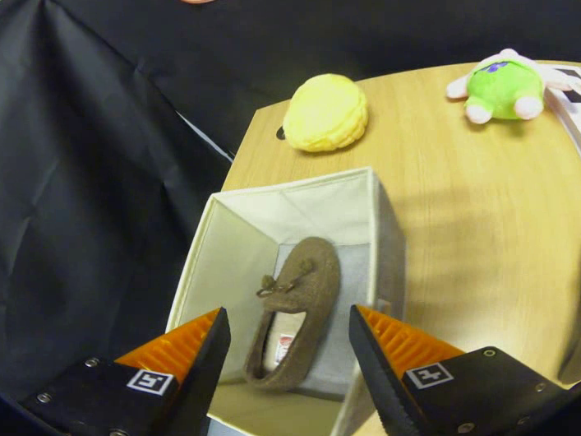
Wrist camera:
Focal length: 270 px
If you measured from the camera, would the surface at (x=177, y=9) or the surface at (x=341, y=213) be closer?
the surface at (x=341, y=213)
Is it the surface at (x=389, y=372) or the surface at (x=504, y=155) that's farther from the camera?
the surface at (x=504, y=155)
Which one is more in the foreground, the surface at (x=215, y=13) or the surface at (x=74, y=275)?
the surface at (x=215, y=13)
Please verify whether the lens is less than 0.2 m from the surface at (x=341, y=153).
nope
